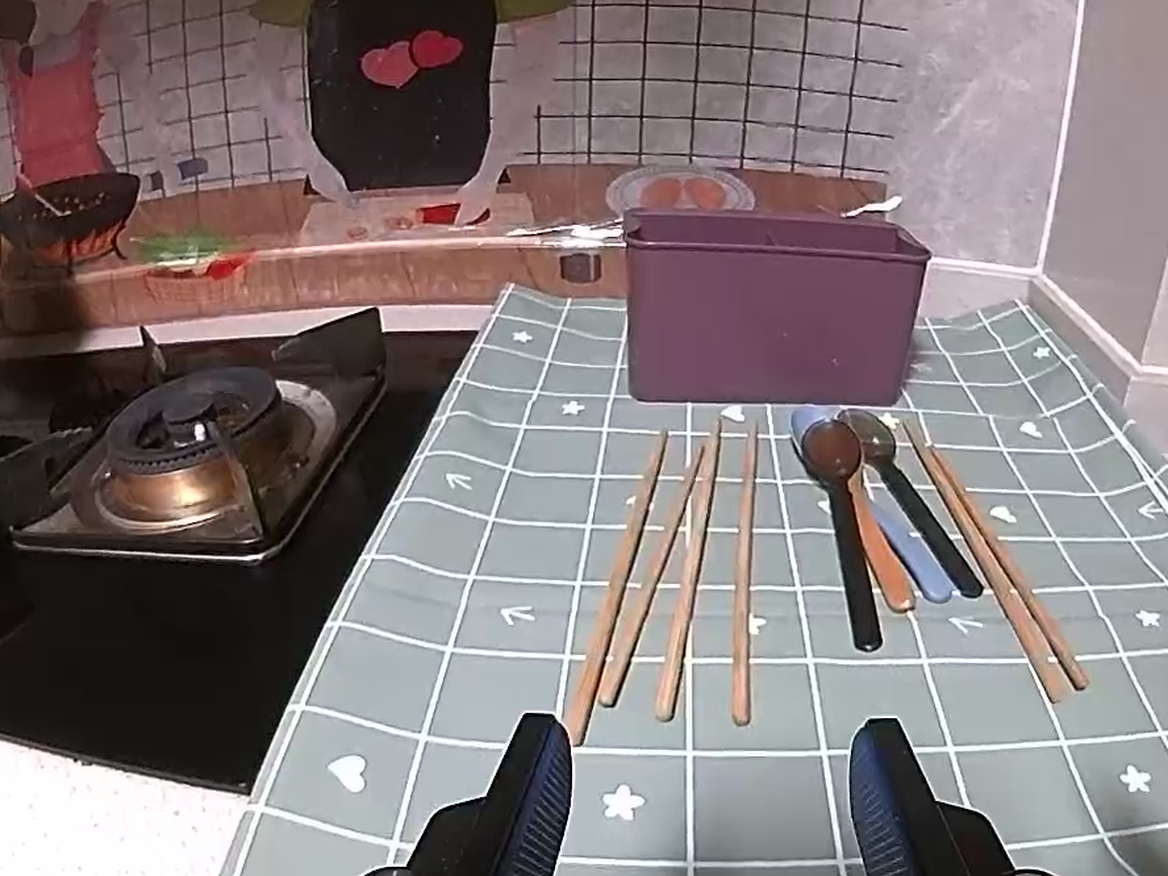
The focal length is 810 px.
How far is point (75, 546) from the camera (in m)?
0.349
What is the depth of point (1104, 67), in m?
0.497
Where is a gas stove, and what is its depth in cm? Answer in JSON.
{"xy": [99, 557], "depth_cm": 34.9}
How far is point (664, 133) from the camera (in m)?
0.587
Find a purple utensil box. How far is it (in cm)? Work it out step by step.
Location: (742, 301)
Edge pixels: (628, 304), (917, 312)
Apparent span = √((917 - 628)² + (312 - 304)²) = 289 px
True span ≈ 18.2 cm
Depth = focal length · true span / apparent span = 810 · 18.2 / 289 = 51.0 cm
